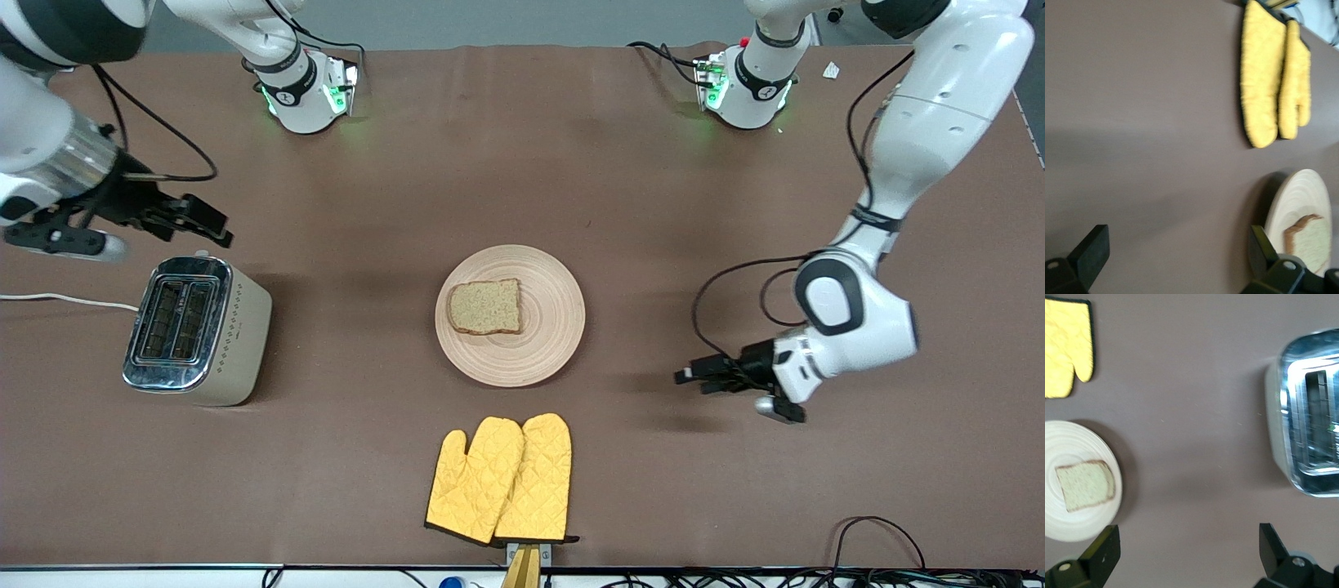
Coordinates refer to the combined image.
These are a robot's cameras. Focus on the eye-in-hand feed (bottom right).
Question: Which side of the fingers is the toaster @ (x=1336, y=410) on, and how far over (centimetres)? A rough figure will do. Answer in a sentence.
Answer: The left-right offset of the toaster @ (x=1336, y=410) with respect to the end effector is 20 cm to the right.

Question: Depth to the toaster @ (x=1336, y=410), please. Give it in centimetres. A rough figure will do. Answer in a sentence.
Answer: In camera coordinates, the toaster @ (x=1336, y=410) has a depth of 34 cm.

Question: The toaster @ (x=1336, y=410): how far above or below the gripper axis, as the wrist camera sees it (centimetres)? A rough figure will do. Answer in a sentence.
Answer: The end-effector-frame vertical offset from the gripper line to the toaster @ (x=1336, y=410) comes out to 8 cm up.

